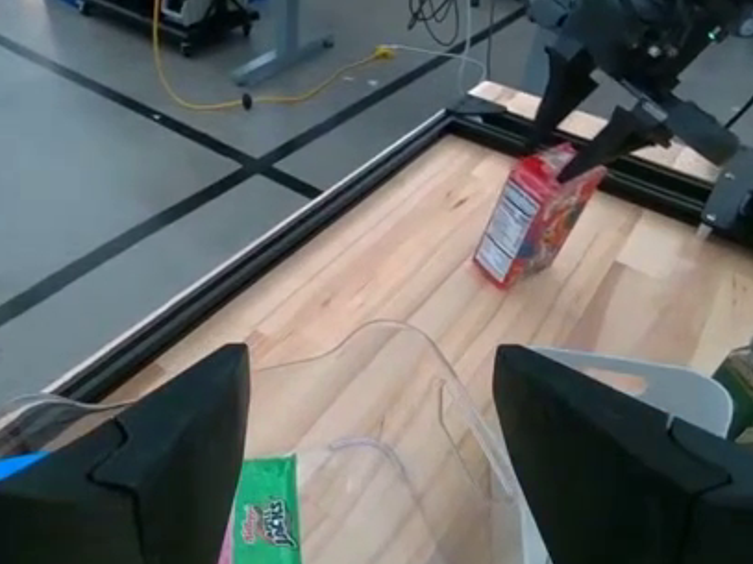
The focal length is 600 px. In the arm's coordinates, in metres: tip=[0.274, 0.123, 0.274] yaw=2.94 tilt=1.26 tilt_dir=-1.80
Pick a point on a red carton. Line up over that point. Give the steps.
Red carton: at (541, 202)
Where the gripper would land: below the picture
Gap right in the picture ~ 0.176 m
Gap up in the picture ~ 0.337 m
Picture right, in the arm's axes = (cos(yaw), sin(yaw)) = (cos(2.94), sin(2.94)) = (-0.980, 0.200)
Picture up, in the arm's axes = (-sin(yaw), cos(yaw)) = (-0.200, -0.980)
Move = gap right * picture right + gap up * picture up = 0.176 * (-0.980, 0.200) + 0.337 * (-0.200, -0.980) = (-0.240, -0.295) m
Goal = tip + move = (0.274, 0.123) + (-0.240, -0.295) = (0.034, -0.172) m
Distance to move = sqrt((-0.240)**2 + (-0.295)**2) = 0.380 m
Lined up already (within 0.02 m)? 0.380 >= 0.02, so no
